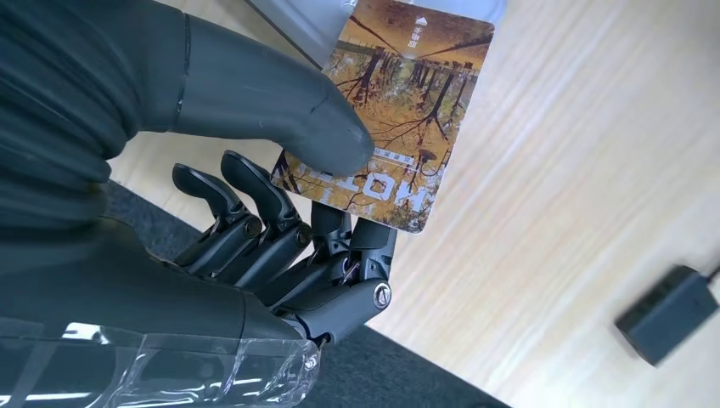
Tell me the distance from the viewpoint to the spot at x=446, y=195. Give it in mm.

It's roughly 223 mm from the lens.

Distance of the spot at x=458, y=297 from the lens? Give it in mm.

It's roughly 245 mm from the lens.

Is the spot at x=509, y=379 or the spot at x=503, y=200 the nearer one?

Pretty sure it's the spot at x=503, y=200.

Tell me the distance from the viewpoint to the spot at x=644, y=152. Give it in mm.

It's roughly 242 mm from the lens.

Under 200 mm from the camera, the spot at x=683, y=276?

nope

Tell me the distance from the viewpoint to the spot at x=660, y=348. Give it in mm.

Roughly 279 mm.

